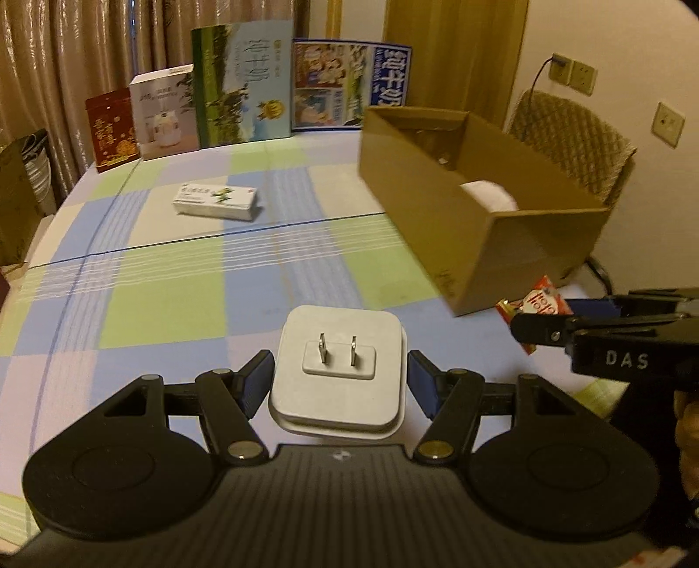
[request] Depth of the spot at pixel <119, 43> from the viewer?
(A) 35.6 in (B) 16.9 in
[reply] A
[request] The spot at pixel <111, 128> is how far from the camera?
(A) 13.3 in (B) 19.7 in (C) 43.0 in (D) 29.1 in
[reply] B
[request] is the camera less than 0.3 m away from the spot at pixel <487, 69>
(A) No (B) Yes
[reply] A
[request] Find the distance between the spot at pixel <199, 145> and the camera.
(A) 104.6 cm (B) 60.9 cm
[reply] B
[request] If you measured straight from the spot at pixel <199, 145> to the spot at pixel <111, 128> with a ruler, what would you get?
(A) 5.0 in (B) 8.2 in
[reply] B
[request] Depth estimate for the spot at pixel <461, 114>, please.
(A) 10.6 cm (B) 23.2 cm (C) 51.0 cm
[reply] C
